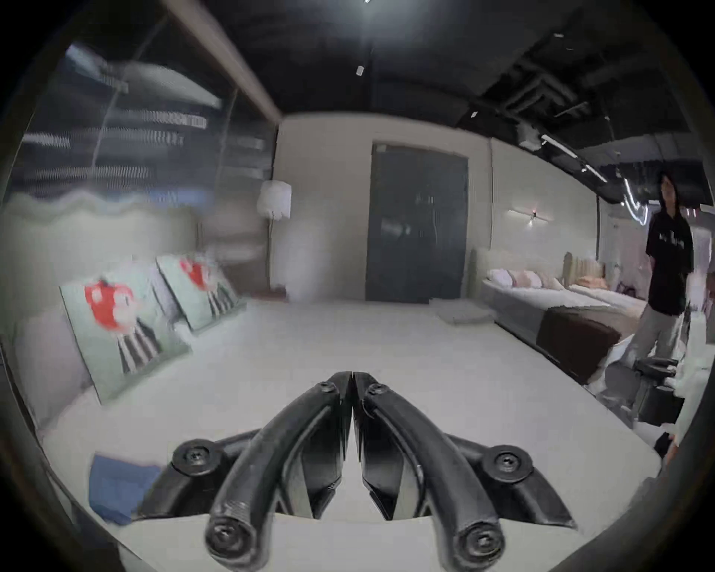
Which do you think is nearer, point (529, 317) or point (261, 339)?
point (261, 339)

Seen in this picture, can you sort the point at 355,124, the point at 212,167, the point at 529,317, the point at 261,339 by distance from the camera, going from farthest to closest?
1. the point at 355,124
2. the point at 529,317
3. the point at 212,167
4. the point at 261,339

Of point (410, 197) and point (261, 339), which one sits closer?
point (261, 339)

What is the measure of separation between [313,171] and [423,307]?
92.74 inches

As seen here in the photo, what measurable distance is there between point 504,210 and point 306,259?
3.095 metres

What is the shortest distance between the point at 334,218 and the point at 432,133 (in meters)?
1.931

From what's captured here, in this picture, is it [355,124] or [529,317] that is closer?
[529,317]

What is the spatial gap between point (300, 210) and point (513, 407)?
9.523ft

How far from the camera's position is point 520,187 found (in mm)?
2559

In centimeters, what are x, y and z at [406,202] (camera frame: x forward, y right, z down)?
(268.2, 65.1, -112.9)

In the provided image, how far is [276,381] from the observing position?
535 mm

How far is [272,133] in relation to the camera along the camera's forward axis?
2326 mm

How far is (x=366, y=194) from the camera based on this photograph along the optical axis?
104.50 inches

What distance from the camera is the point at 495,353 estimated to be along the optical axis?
2.300ft

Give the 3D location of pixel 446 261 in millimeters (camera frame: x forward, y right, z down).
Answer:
(2849, 1268, -350)

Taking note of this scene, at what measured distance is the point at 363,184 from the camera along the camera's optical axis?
103.38 inches

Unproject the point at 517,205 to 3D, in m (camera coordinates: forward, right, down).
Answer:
(2.625, 2.581, -1.299)

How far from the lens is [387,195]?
8.734 feet

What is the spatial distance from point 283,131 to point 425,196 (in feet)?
7.464

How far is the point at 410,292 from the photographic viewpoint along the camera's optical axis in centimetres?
293.7

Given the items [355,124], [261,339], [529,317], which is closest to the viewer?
[261,339]

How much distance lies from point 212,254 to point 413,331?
166.5cm

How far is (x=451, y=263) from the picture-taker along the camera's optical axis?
2.856 meters
